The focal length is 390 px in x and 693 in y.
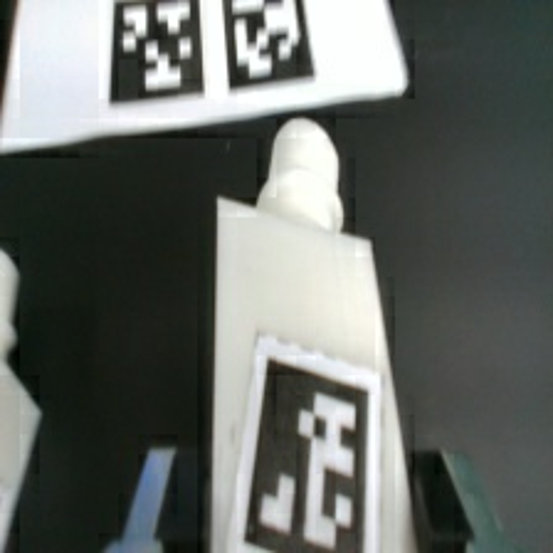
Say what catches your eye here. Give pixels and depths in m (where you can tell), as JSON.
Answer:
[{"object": "white stool leg block", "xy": [302, 322]}, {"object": "marker board", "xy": [211, 62], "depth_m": 0.217}]

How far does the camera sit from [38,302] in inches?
6.65

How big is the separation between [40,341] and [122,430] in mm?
43

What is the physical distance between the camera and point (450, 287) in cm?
18.2

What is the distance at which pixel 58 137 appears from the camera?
196mm

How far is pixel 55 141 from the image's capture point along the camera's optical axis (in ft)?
0.640

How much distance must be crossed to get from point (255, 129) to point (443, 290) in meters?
0.103

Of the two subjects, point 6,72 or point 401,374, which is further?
point 6,72

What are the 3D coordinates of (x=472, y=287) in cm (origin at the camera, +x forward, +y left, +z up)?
(18.3, -9.0, -0.4)

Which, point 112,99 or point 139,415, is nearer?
point 139,415

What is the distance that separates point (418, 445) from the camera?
0.523ft

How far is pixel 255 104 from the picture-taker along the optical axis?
0.209 metres

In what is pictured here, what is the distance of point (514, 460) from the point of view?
15.9cm

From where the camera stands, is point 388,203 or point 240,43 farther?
point 240,43

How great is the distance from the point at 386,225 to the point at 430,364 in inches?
1.69

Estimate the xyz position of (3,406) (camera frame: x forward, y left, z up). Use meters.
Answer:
(0.137, 0.097, -0.026)

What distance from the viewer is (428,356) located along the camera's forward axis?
0.562 ft

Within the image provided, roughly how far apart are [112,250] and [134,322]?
0.025 m
